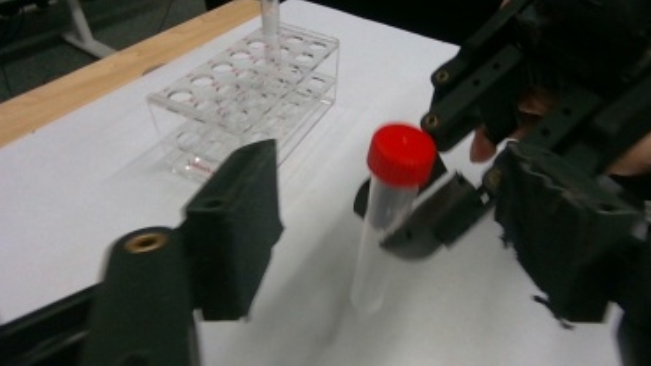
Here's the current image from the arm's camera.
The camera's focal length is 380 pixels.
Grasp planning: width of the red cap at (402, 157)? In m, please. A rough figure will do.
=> Best guess: 0.02 m.
